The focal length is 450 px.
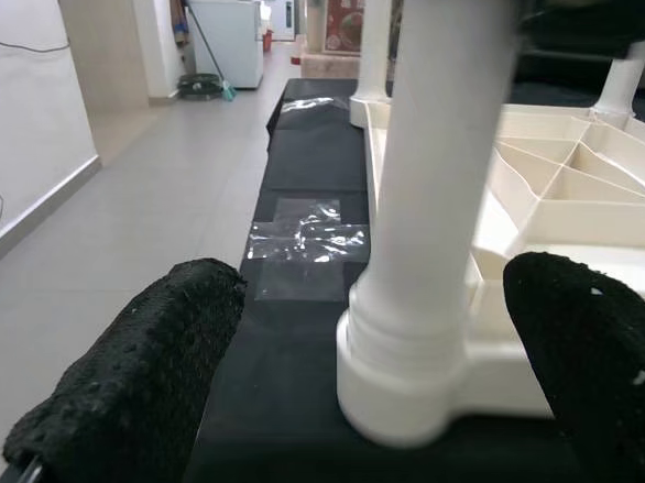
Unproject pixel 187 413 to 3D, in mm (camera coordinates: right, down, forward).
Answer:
(-22, 28, 75)

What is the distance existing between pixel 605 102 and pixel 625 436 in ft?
2.191

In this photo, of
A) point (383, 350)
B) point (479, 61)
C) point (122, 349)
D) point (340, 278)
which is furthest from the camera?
point (340, 278)

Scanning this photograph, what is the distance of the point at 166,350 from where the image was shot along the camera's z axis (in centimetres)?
7.0

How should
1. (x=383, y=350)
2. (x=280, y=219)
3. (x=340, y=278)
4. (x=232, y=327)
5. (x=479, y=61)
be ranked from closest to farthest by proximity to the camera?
(x=232, y=327), (x=479, y=61), (x=383, y=350), (x=340, y=278), (x=280, y=219)

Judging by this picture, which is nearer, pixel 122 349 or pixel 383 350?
pixel 122 349

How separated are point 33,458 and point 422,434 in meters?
0.179

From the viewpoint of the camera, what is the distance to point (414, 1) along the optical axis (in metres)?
0.149

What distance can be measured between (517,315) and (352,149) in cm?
47.3

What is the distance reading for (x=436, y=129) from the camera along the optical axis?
156mm

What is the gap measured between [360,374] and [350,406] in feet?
0.069

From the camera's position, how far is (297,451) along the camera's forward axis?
0.675 feet

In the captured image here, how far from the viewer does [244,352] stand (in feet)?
0.830

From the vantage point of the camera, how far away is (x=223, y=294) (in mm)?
95

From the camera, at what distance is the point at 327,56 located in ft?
3.986

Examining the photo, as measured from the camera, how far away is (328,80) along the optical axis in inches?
35.75

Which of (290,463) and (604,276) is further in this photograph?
(290,463)

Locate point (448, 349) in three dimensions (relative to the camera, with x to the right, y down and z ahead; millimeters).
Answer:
(54, 46, 193)

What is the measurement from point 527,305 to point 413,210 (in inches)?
3.26

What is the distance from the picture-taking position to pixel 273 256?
1.113 feet

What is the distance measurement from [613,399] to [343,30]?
4.176 ft

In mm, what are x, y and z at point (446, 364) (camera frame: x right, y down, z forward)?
(53, 53, 195)

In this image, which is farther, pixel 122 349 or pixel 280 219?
pixel 280 219
